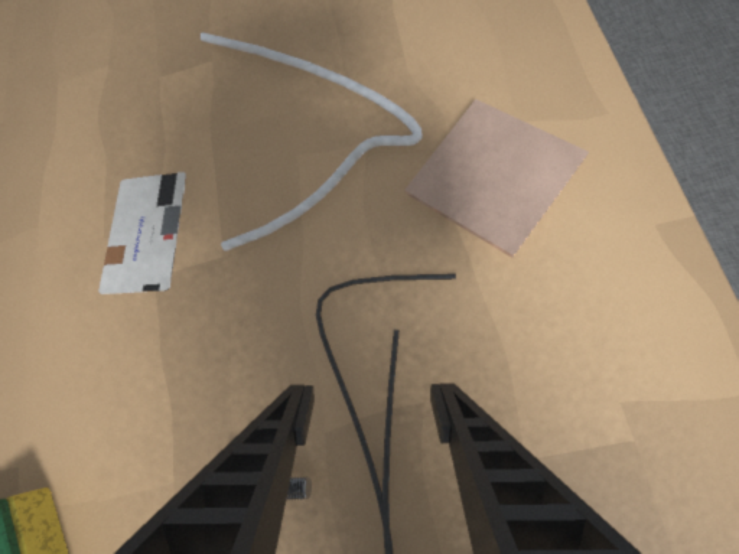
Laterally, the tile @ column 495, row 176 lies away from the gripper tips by 0.071 m to the right.
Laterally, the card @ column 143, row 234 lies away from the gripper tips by 0.155 m to the left.
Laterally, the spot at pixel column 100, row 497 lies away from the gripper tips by 0.154 m to the left.
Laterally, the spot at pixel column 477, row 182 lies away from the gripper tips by 0.061 m to the right.
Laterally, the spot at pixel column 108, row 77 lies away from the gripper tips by 0.215 m to the left.
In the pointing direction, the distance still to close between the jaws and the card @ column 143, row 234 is 0.179 m.
